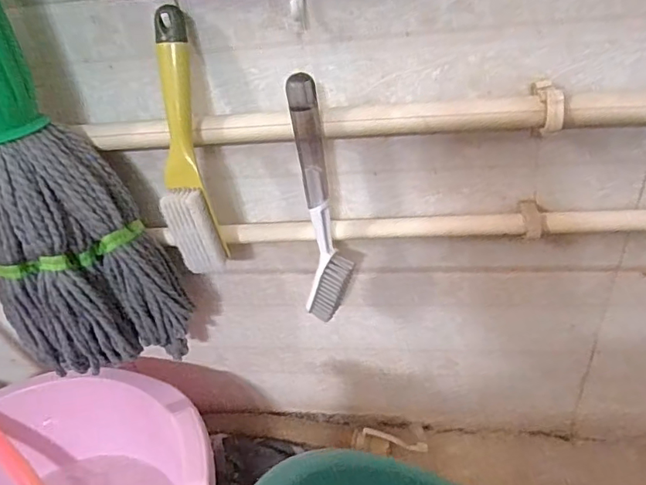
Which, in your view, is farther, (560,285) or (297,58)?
(560,285)

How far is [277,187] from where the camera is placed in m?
0.505

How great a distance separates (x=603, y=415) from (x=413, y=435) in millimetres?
244

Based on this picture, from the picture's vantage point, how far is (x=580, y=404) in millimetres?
644

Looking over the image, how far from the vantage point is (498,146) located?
44.5 cm

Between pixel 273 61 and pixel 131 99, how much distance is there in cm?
14.5

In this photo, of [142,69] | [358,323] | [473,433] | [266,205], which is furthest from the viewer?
[473,433]

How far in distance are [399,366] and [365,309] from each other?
4.21 inches

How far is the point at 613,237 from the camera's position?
496 mm

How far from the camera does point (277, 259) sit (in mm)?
569

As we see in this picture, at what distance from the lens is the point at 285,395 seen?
27.81 inches

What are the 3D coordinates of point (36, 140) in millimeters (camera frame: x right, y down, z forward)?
(-234, -83, 409)

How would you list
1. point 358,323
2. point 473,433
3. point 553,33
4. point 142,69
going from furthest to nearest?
point 473,433 > point 358,323 > point 142,69 > point 553,33

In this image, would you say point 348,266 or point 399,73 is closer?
point 399,73

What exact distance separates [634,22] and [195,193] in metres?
0.371

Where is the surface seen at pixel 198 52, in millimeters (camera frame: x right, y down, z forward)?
(-108, -165, 434)

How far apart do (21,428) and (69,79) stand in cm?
45.7

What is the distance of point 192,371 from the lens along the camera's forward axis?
2.307ft

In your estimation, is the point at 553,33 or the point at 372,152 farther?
the point at 372,152

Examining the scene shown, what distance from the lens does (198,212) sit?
427mm

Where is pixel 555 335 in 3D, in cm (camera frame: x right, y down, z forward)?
(27.3, 10.9, 58.7)

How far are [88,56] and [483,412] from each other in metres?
0.621

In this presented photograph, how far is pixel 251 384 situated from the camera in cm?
70.6
